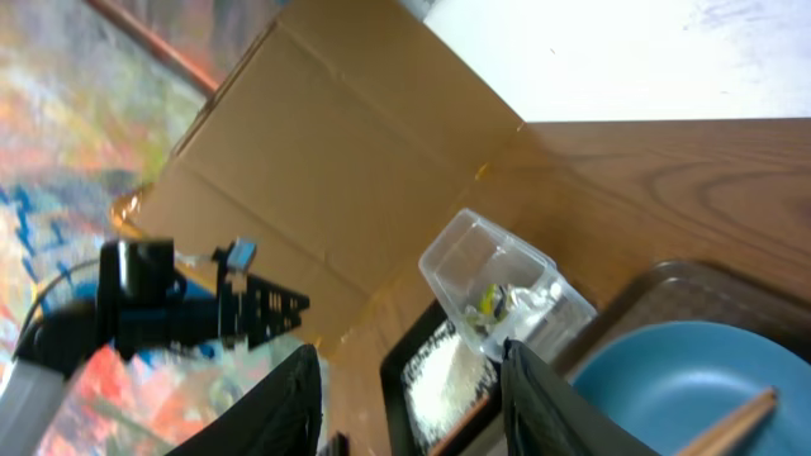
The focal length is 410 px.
Measured left/right from the fingertips, the blue plate @ (674, 375) sits 0.23 m right.
The axial distance from the jaws to the blue plate @ (674, 375) is 0.19 m.
